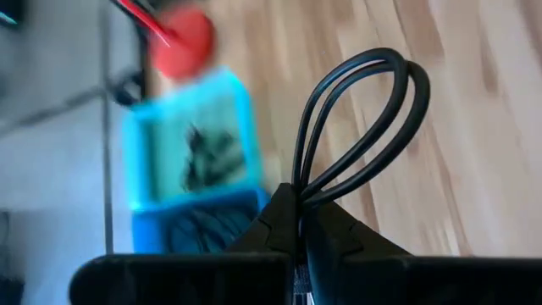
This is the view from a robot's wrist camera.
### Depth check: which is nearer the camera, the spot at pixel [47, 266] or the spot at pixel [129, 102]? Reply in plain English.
The spot at pixel [129, 102] is nearer the lens.

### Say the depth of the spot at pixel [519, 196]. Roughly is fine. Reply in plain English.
The depth is 321 mm.

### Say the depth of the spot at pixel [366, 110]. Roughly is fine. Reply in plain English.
405 mm from the camera.

